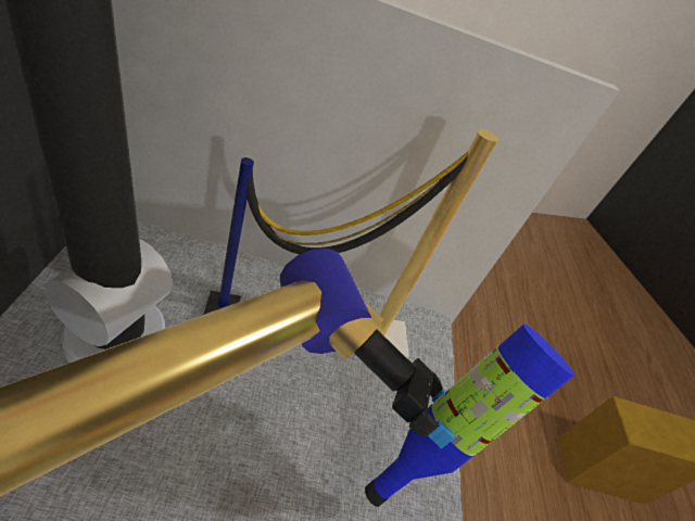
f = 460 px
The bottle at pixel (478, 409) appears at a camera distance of 519mm.
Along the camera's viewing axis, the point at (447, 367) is 857mm out.
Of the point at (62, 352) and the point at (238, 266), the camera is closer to the point at (62, 352).
